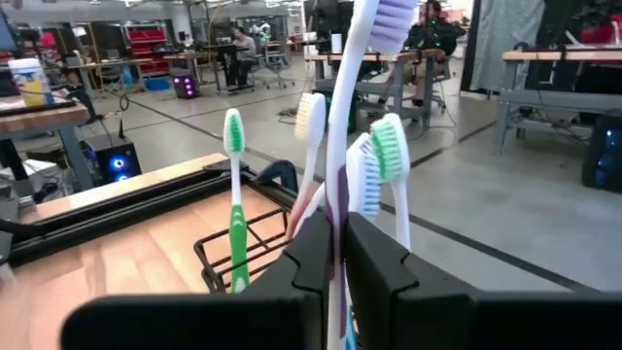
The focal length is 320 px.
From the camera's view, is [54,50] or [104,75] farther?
[104,75]

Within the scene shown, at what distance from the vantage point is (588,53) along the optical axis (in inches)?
80.06

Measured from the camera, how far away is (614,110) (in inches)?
78.15

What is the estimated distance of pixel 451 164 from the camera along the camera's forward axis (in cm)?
256.3

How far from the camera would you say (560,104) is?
7.335 feet

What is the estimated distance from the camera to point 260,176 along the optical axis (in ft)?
1.565

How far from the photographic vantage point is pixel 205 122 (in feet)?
13.899

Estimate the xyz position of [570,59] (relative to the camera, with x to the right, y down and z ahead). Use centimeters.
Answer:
(177.2, -76.3, 211.3)

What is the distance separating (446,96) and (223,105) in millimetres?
3495

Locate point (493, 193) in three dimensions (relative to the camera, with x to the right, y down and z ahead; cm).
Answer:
(122.9, 14.4, 209.3)

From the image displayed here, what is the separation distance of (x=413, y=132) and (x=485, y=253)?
2019 mm

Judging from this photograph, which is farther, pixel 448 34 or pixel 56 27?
pixel 56 27

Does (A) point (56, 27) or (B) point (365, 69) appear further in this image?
(A) point (56, 27)

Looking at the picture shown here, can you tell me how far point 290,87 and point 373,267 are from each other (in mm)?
5953

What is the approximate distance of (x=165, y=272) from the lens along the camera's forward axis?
1.105 ft

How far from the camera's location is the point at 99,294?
0.314 metres

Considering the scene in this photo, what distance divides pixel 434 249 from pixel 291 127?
2456 millimetres
